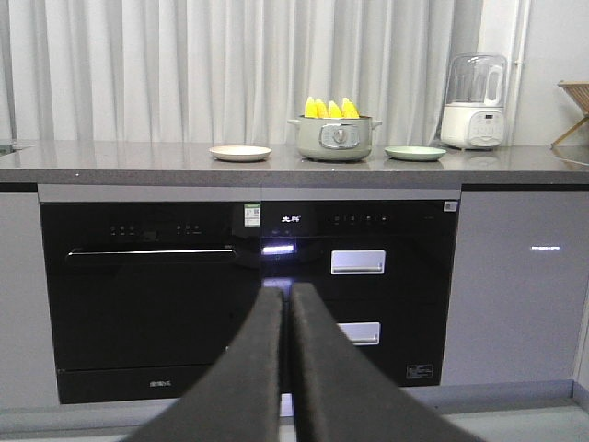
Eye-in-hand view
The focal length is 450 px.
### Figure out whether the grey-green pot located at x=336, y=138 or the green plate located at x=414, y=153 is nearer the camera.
It's the grey-green pot.

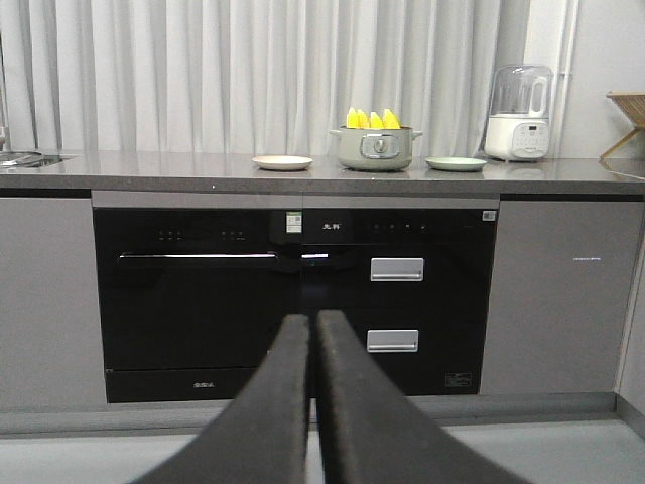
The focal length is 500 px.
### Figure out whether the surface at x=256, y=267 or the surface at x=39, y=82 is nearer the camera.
It's the surface at x=256, y=267.

